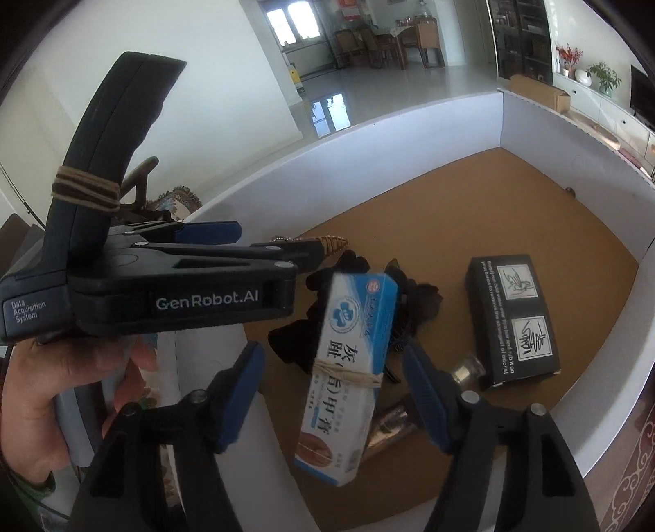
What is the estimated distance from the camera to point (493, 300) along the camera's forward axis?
5.56 inches

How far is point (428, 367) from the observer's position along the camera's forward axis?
90 millimetres

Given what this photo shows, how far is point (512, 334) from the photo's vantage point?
0.126 meters

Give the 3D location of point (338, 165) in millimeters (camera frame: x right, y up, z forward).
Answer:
(7, 112, 229)

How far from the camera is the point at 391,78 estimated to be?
245.2 cm

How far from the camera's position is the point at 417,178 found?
0.279 meters

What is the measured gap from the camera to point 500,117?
0.232m

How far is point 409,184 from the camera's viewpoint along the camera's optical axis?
0.279 meters

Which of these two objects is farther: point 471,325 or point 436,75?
point 436,75

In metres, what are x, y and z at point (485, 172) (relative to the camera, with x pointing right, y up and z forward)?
(0.201, 0.141, 0.261)

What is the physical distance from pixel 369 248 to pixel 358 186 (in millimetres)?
70

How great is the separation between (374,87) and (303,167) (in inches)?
120.33

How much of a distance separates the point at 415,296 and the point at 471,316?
5.7 cm

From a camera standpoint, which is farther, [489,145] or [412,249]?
[489,145]

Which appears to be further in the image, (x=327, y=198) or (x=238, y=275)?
(x=327, y=198)

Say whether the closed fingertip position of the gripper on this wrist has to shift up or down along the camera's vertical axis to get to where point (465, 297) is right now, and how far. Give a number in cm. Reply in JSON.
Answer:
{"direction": "up", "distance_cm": 2.2}

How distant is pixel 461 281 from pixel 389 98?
8.442 feet

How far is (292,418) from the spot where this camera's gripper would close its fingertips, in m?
0.091

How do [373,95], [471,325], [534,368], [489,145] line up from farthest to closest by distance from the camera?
[373,95] > [489,145] > [471,325] > [534,368]

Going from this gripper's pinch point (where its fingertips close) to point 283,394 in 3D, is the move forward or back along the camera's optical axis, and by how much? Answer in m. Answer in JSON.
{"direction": "forward", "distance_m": 0.058}

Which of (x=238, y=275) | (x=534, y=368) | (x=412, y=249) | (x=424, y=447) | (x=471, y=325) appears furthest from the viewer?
(x=412, y=249)

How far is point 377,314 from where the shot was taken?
0.395ft

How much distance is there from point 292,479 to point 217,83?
193.7 cm

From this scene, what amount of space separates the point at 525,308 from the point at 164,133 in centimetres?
204.1

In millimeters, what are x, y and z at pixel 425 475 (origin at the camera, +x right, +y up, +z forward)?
(64, -133, 123)

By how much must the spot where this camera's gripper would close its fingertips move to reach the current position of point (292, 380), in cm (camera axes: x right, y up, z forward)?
(-3.3, -4.6, 6.4)

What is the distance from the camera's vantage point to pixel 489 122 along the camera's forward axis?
0.238m
